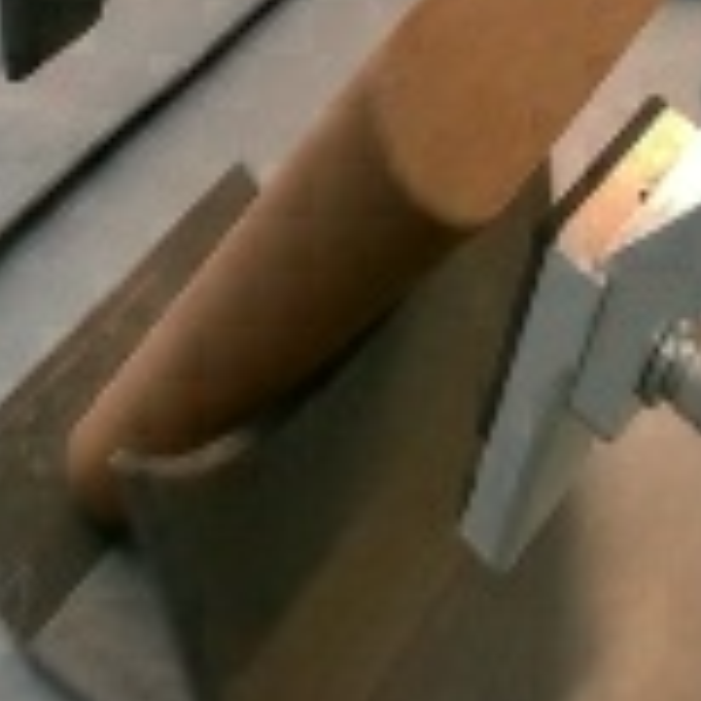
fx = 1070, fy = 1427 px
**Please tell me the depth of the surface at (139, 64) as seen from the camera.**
roughly 44.6 centimetres

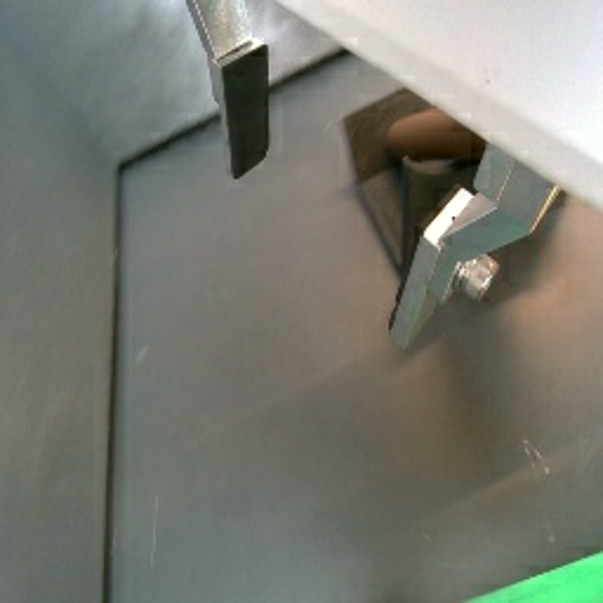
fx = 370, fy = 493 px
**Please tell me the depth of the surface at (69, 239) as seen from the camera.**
roughly 29.4 centimetres

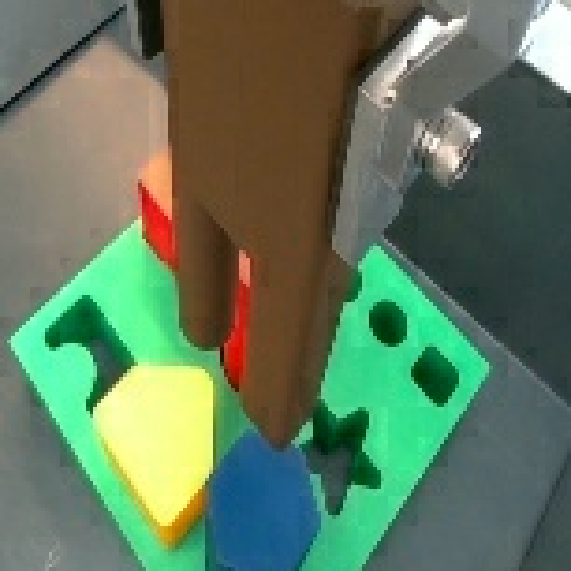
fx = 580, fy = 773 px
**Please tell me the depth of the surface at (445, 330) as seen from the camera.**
roughly 41.6 centimetres

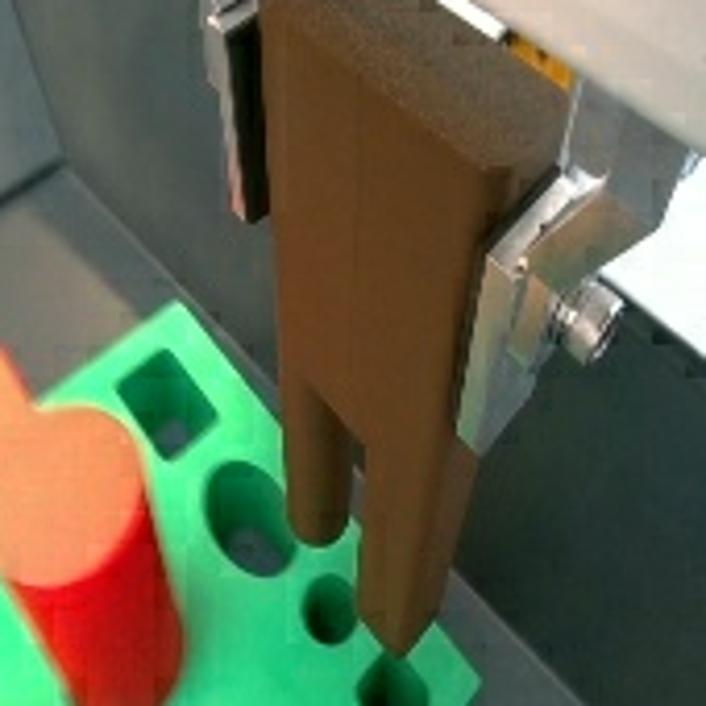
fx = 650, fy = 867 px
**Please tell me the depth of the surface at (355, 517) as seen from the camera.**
roughly 37.5 centimetres

